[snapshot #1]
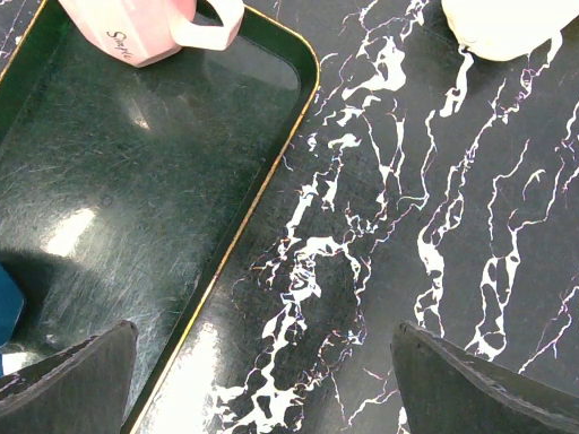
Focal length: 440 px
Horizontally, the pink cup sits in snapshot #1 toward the left.
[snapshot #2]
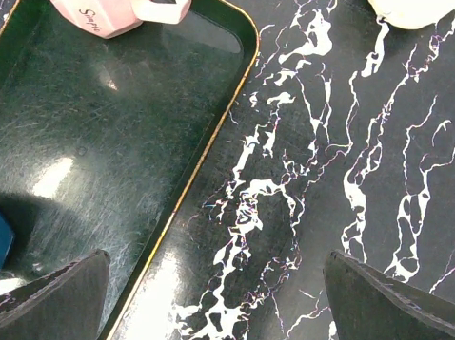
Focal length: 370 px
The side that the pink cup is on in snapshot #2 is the left.
